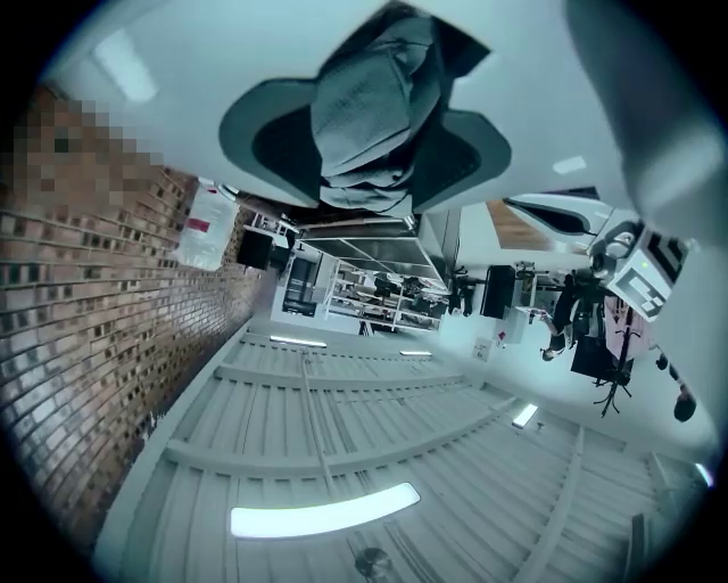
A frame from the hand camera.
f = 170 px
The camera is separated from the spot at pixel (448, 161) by 5.6 centimetres.
